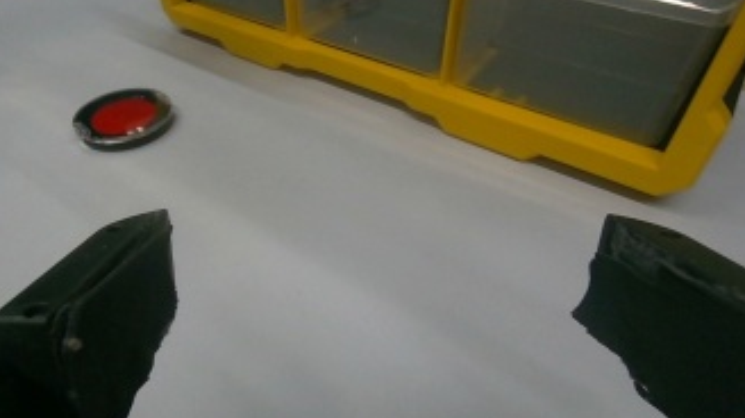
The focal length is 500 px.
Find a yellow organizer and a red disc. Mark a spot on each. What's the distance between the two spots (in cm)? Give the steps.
Yellow organizer: at (564, 46), depth ~ 24.2 cm
Red disc: at (121, 116), depth ~ 31.3 cm
Offset across the image ~ 24.9 cm
Depth offset = 31.3 - 24.2 = 7.1 cm
Total distance = sqrt(offset across the image**2 + depth offset**2) = sqrt(24.9**2 + 7.1**2) = 25.9 cm
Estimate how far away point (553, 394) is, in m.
0.181
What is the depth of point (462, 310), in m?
0.209
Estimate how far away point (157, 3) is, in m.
0.472
